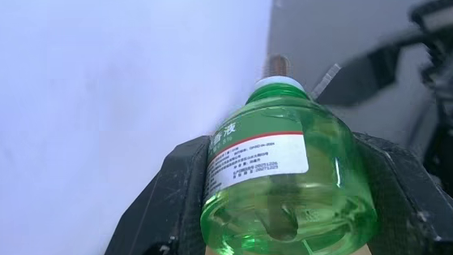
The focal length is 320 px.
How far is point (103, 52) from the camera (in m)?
0.255
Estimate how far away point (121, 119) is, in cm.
29.3
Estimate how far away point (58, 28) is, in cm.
21.2
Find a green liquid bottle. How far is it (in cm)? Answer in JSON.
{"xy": [288, 198], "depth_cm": 6.8}
